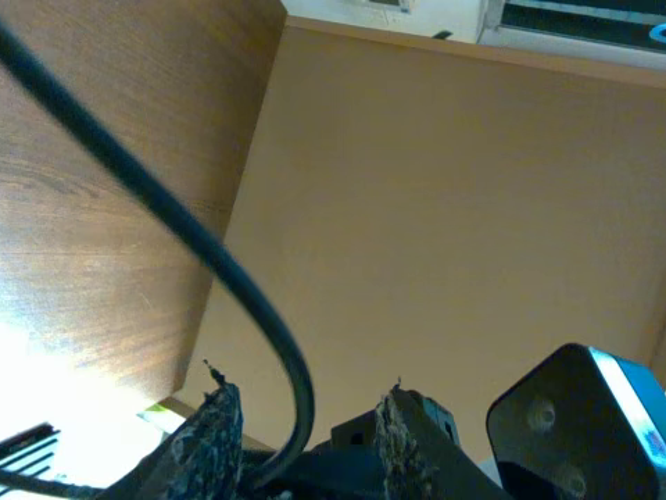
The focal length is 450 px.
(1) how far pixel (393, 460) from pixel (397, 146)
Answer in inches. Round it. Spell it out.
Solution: Thirty-one inches.
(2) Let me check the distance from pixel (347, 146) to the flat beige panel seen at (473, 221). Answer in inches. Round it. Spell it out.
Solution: Eleven inches.
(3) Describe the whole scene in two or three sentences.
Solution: The camera looks at a wide, plain tan panel next to a brown wood-grain surface, with very bright light at the lower left. A dark cable curves across the left side, and two dark, ragged-looking gripper fingers reach up from the bottom edge. A black device with rounded corners and a shiny edge sits at the lower right.
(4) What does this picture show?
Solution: It shows a robot gripper's view of a plain tan panel beside a wood-grain surface, with a dark cable looping in front.
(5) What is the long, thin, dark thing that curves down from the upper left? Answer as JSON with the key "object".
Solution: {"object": "cable"}
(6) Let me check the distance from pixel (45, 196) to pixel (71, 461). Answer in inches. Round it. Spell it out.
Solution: Seventeen inches.
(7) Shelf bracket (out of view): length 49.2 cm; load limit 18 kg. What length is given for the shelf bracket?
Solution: 49.2 cm
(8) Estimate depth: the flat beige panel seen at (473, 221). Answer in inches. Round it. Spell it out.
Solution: Thirty-one inches.
